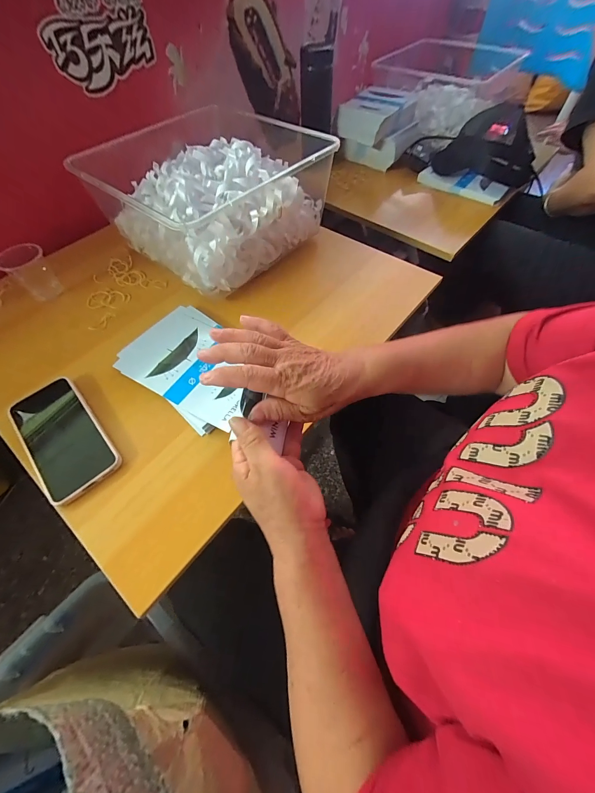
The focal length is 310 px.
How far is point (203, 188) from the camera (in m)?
0.443
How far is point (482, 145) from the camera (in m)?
0.647
